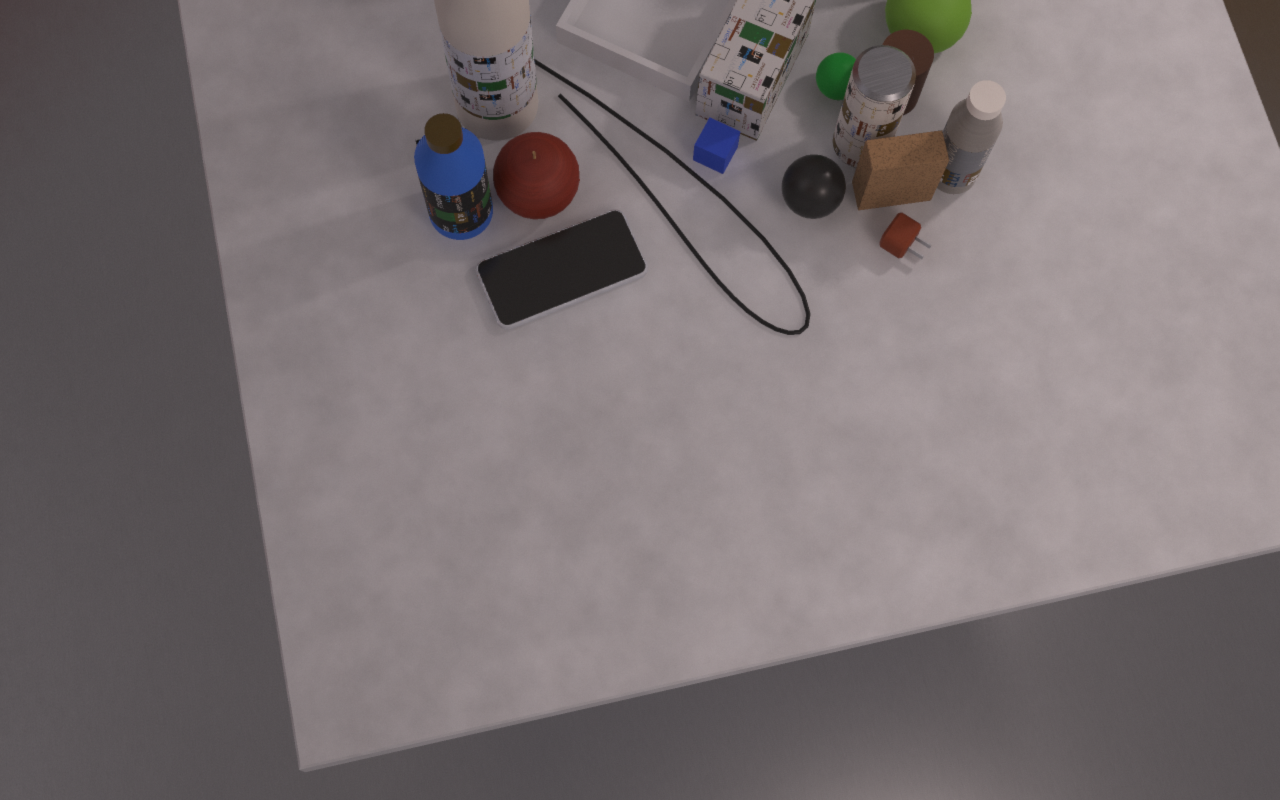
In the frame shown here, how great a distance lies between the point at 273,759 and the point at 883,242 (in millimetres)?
1198

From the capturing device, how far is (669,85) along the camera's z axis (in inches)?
56.44

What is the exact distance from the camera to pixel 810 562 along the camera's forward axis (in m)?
1.317

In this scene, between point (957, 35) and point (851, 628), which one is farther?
point (957, 35)

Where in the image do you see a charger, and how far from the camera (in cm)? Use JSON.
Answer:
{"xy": [902, 236], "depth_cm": 137.9}

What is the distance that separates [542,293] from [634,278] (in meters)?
0.082

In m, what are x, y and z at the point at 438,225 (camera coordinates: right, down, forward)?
(-0.178, -0.154, 1.383)

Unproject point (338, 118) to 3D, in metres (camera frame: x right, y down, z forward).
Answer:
(-0.275, -0.257, 1.434)

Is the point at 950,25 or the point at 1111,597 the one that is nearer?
the point at 950,25

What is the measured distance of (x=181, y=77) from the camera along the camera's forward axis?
243.0 cm

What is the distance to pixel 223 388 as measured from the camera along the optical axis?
227.9 centimetres

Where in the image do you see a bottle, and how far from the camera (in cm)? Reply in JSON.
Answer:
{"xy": [453, 178], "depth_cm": 129.0}

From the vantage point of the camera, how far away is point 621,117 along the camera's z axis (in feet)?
4.705

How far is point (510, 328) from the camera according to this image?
1.371m

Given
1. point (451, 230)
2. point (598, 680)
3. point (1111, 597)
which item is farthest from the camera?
point (1111, 597)

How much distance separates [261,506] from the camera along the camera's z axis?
4.343 feet

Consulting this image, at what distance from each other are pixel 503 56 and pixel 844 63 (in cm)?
31.9

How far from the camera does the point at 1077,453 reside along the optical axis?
1349 millimetres

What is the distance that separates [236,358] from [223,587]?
2.987ft
